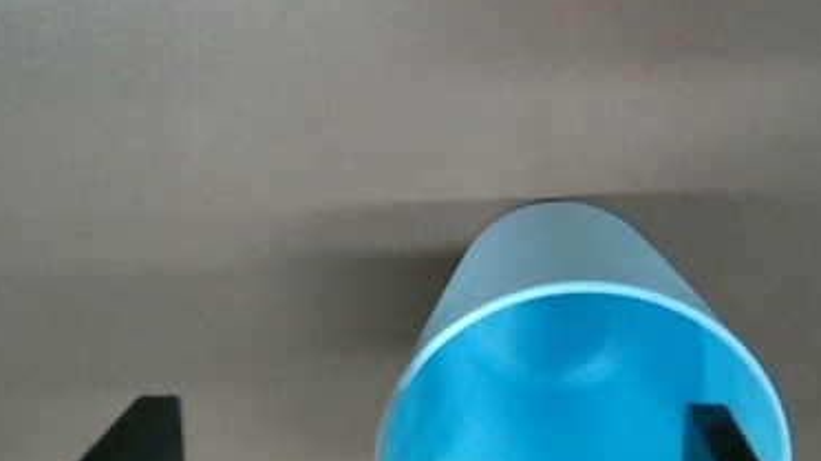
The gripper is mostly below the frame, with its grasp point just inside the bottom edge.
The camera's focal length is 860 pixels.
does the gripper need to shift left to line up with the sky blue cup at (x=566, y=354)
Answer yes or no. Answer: No.
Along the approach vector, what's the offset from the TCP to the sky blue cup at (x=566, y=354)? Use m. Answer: About 0.077 m.
